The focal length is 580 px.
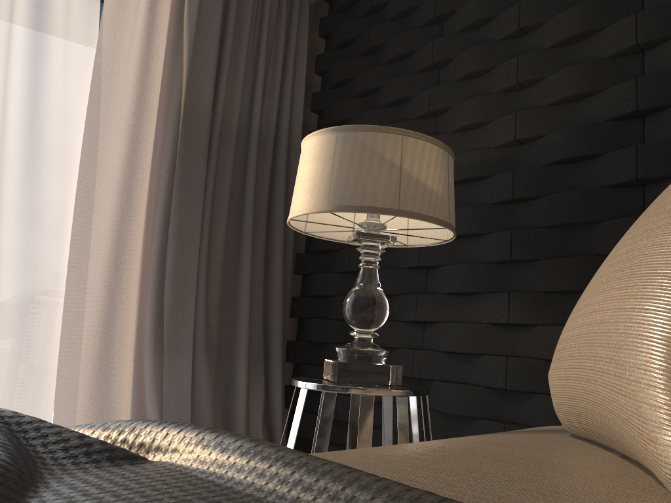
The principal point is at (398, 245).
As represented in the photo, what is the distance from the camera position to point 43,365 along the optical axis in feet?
6.37

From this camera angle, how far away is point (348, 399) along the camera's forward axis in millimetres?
2258

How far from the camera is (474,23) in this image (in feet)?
6.97

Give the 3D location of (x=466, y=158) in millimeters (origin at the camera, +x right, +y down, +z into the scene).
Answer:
(238, -307, 2016)

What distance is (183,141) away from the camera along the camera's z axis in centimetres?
237

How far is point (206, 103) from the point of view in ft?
7.92

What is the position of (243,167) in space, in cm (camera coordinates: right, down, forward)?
(-71, -36, 263)

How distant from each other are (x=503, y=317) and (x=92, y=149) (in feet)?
5.13

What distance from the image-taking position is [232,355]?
2390 mm

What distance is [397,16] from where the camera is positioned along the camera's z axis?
2465 mm

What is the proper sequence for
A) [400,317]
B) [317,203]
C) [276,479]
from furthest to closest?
1. [400,317]
2. [317,203]
3. [276,479]

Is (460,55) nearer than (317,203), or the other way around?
(317,203)

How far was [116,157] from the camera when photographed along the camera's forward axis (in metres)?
2.15

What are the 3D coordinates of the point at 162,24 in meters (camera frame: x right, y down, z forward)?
(-0.93, -0.87, 2.28)

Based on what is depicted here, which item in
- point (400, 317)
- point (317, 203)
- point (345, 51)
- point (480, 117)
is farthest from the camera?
point (345, 51)

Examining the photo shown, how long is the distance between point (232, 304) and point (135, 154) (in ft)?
2.36

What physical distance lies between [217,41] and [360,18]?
25.7 inches

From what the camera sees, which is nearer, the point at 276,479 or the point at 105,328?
the point at 276,479

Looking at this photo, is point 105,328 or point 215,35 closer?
point 105,328

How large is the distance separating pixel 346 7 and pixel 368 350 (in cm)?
194

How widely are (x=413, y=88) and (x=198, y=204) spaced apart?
985 millimetres

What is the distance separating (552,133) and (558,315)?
56 cm

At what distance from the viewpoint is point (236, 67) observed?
2614 millimetres
